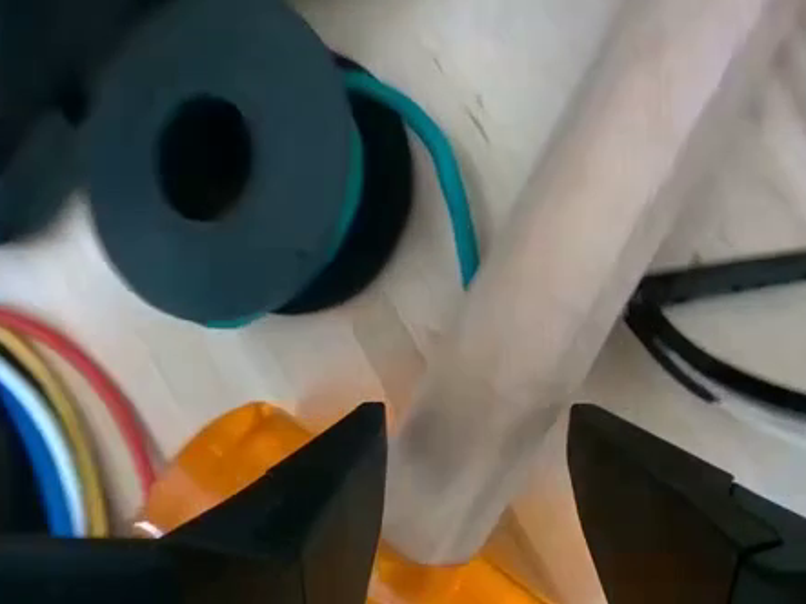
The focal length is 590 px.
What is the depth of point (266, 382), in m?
0.16
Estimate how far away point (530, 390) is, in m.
0.11
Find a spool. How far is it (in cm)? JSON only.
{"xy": [251, 161], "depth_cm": 11.9}
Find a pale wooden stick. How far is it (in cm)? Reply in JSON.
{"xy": [688, 48], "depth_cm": 10.0}
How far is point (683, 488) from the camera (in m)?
0.07
